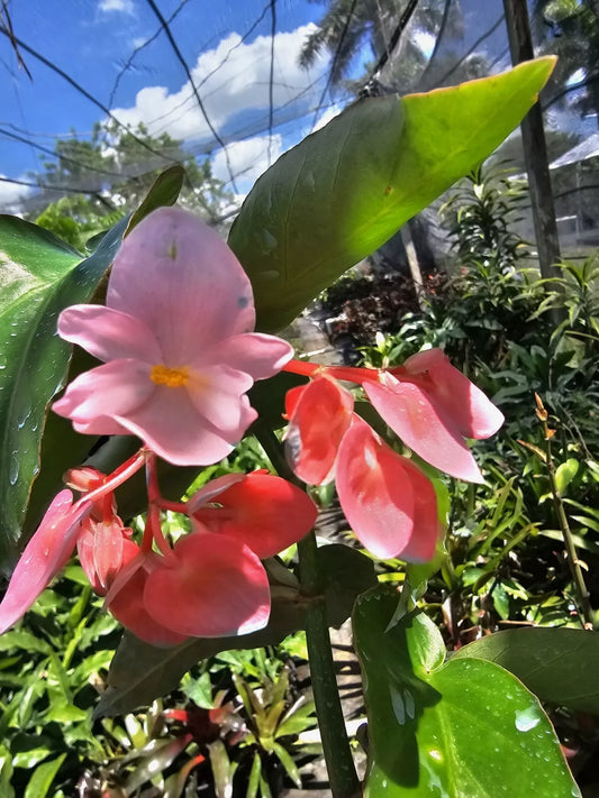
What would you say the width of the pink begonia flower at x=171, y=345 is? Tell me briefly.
5.0 cm, roughly.
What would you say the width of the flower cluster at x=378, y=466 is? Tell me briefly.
4.2 cm, roughly.
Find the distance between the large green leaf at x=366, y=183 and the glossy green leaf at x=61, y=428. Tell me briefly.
Around 9.8 cm.
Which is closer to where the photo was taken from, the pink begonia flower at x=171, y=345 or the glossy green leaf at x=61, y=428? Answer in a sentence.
The pink begonia flower is nearer.
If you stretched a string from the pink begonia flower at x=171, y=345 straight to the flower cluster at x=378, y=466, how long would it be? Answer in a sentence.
My estimate is 5.0 cm.
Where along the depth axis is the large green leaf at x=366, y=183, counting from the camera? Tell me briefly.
Looks like 19.4 cm.
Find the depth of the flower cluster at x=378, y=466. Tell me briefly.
About 17.4 cm from the camera.
